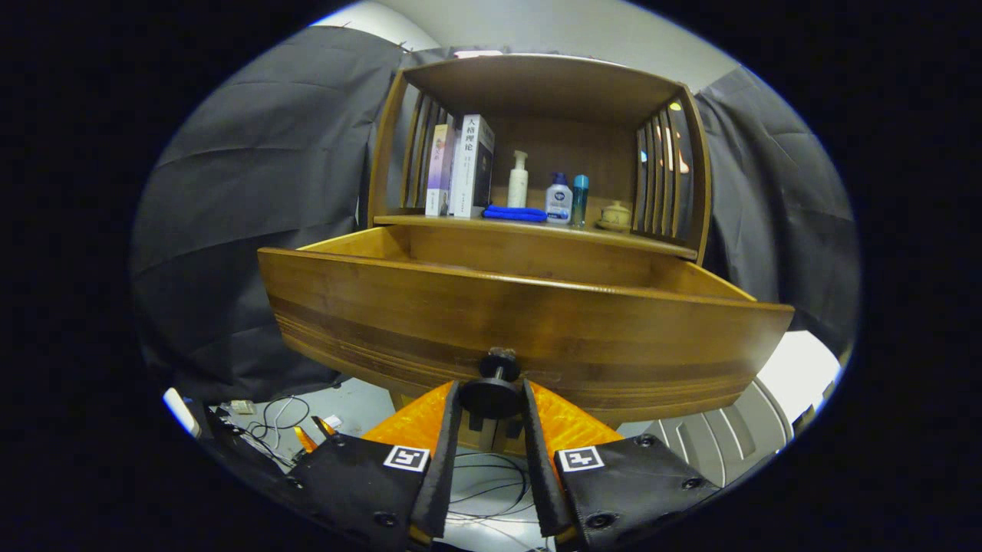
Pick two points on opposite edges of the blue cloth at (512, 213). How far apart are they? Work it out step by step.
Actual size ≈ 13.5 cm
Opposite edges: (483, 211), (546, 216)
Size in the image = √((546 - 483)² + (216 - 211)²) = 63 px
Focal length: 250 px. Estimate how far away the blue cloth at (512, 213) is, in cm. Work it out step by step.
Depth = focal length · actual size / size in the image = 250 · 13.5 / 63 = 53.6 cm
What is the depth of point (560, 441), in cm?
8.2
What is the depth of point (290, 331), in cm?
19.9
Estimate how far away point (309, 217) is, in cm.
67.5
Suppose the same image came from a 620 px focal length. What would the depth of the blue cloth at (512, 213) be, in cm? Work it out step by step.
Depth = focal length · actual size / size in the image = 620 · 13.5 / 63 = 132.9 cm
